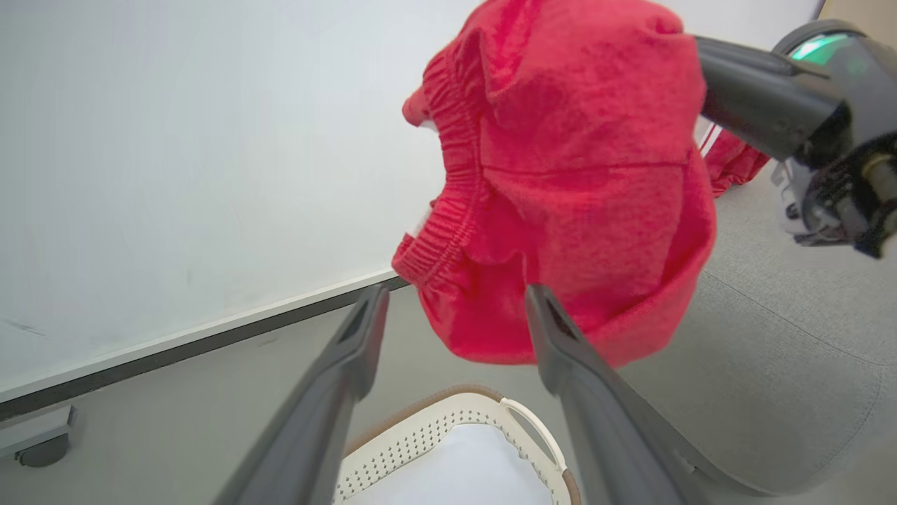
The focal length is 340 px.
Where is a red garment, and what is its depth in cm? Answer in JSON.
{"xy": [558, 95], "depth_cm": 10.4}
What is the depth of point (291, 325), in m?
0.784
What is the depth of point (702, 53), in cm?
11.7
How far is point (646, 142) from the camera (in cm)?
9.9
